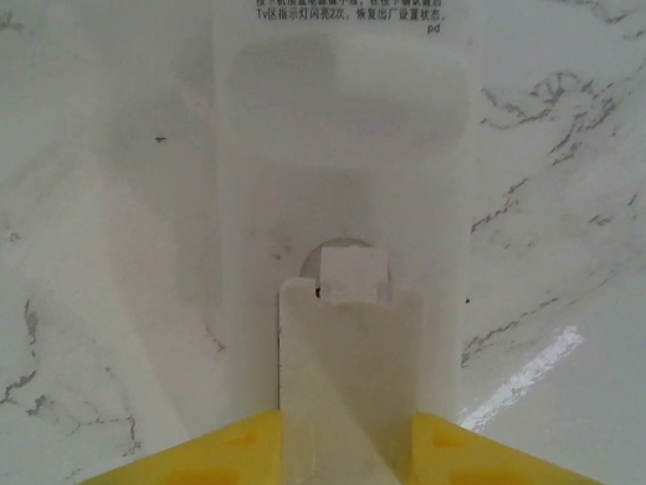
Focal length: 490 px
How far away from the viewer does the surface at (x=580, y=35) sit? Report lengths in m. 0.098 m
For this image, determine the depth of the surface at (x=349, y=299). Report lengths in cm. 8.6 cm
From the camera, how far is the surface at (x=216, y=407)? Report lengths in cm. 11.8 cm
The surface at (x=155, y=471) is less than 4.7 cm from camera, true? nope
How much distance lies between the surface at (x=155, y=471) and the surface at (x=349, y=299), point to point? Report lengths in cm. 4.0 cm
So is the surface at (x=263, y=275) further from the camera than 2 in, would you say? yep
